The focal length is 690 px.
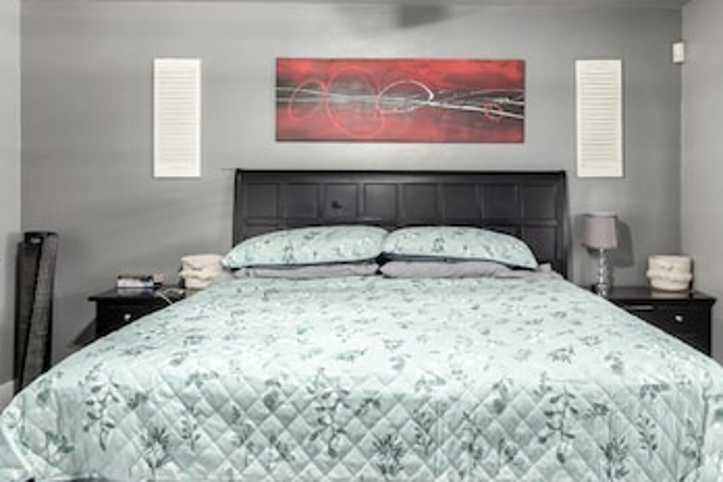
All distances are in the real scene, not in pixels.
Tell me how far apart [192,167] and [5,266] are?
125 centimetres

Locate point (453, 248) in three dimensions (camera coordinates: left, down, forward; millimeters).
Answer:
(-489, 37, 3564)

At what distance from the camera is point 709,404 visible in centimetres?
170

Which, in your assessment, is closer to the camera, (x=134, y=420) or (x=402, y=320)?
(x=134, y=420)

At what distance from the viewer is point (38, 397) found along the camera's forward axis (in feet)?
5.98

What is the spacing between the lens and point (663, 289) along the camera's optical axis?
3.84 meters

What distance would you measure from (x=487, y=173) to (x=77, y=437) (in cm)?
285

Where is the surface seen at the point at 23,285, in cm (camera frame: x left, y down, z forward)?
(199, 26, 425)

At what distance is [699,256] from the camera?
389 cm

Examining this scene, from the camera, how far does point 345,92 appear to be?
165 inches

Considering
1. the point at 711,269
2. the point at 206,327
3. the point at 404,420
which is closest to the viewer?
the point at 404,420

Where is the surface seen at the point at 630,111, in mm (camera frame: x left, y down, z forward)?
(-1669, -804, 4128)

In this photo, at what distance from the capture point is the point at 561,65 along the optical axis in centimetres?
414

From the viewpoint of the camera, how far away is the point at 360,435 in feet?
5.80

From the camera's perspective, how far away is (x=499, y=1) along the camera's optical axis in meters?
4.04

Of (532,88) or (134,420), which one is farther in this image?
(532,88)

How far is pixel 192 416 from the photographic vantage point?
180 cm

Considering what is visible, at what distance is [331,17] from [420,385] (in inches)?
118

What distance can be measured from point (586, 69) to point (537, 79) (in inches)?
12.4

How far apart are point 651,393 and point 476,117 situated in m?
2.70

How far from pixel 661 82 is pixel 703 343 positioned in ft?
5.34

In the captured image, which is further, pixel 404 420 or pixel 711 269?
pixel 711 269

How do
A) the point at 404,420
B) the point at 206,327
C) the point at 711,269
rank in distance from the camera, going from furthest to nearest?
1. the point at 711,269
2. the point at 206,327
3. the point at 404,420
